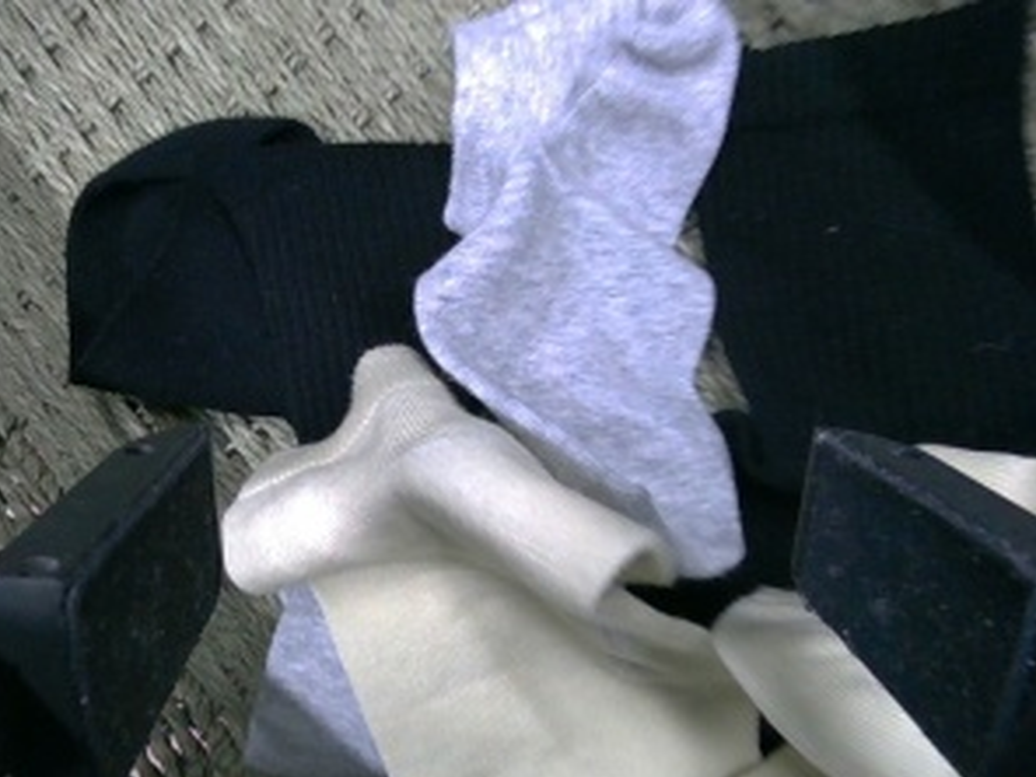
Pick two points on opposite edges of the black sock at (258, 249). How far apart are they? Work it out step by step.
Physical span ≈ 7.5 cm
Edge pixels: (230, 412), (282, 119)
Span in the image = sqrt((282 - 230)^2 + (412 - 119)^2) = 298 px
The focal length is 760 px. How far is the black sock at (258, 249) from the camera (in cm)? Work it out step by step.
Distance = focal length * physical span / span in the image = 760 * 7.5 / 298 = 19.1 cm
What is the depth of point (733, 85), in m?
0.171
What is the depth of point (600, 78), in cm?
16.4
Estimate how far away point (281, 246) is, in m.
0.180
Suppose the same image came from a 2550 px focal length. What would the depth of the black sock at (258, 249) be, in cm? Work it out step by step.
Distance = focal length * physical span / span in the image = 2550 * 7.5 / 298 = 64.2 cm
